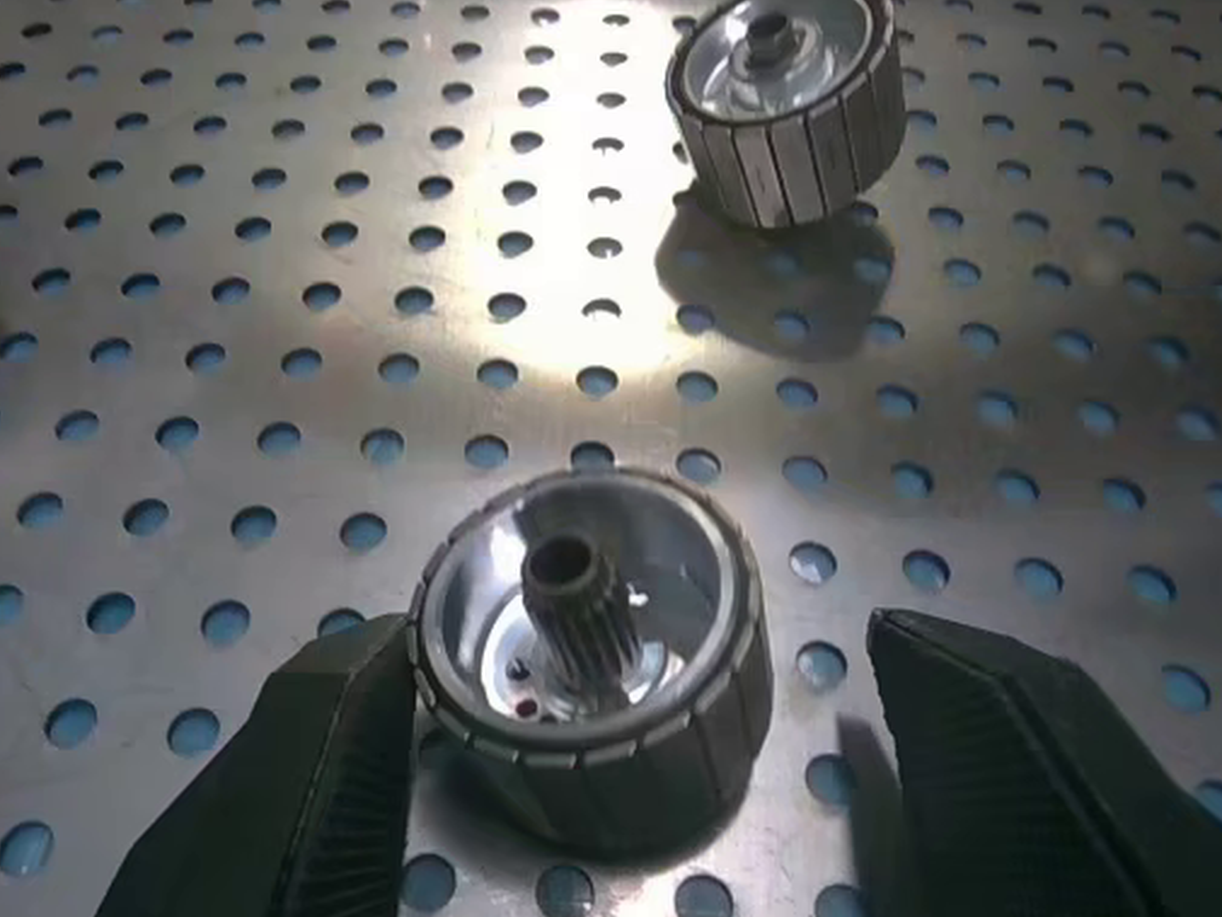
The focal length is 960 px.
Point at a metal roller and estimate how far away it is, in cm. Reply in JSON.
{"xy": [787, 78], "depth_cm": 14.7}
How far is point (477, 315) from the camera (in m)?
0.158
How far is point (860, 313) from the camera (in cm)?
15.5
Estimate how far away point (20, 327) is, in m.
0.159
